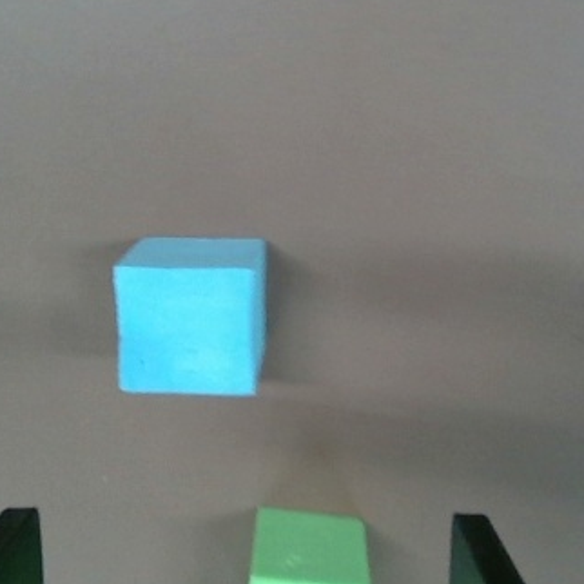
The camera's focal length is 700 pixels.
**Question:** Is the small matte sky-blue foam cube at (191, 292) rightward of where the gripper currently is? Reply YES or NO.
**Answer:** NO

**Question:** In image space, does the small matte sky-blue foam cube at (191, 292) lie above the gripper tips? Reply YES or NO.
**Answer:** YES

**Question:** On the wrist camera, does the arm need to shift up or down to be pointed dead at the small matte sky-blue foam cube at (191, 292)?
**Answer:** Up

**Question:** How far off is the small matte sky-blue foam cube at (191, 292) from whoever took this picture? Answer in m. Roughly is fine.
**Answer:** Around 0.30m

